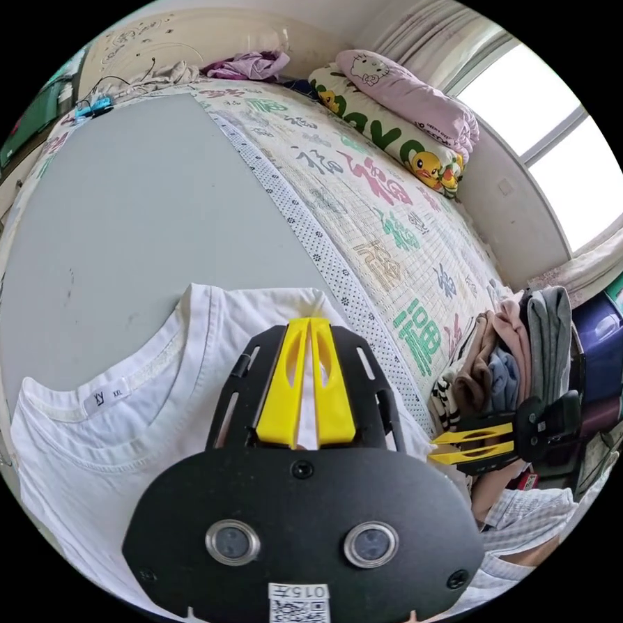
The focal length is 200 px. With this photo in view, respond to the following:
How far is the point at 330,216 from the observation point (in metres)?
0.271

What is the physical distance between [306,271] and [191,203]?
0.160 metres

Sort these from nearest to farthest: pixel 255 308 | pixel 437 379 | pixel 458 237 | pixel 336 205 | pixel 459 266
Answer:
pixel 255 308
pixel 437 379
pixel 336 205
pixel 459 266
pixel 458 237

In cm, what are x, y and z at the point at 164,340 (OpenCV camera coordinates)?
(-11.7, 2.3, 12.9)

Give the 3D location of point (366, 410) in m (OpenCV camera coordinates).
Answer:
(0.021, 0.037, 0.067)

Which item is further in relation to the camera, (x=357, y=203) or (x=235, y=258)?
(x=357, y=203)

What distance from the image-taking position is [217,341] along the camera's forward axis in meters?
0.147

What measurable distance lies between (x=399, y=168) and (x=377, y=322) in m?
0.726

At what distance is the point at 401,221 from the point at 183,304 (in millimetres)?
419

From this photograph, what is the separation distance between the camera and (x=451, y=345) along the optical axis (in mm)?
286

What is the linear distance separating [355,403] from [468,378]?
0.251 meters

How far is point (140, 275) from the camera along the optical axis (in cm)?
13.5

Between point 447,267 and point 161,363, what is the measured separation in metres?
0.538

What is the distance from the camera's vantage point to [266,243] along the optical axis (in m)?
0.203

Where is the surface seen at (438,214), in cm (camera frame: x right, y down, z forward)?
(44.8, -34.3, 55.5)

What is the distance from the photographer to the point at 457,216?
74.3cm

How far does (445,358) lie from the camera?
10.51 inches

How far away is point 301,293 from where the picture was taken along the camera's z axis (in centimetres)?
19.3

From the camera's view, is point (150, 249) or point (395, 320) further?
point (395, 320)

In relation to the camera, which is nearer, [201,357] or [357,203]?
[201,357]

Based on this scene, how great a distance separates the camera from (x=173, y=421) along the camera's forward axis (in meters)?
0.109

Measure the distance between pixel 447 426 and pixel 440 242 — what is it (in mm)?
440

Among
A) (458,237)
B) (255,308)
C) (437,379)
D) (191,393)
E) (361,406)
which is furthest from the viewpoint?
(458,237)
